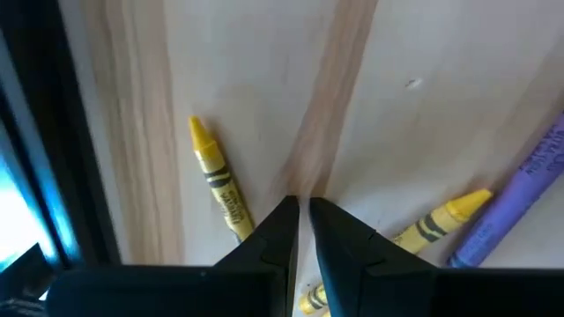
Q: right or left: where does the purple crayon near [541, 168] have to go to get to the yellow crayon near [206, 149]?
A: left
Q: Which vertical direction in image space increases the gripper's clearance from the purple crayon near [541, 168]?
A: down
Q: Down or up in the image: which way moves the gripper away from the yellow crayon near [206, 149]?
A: down
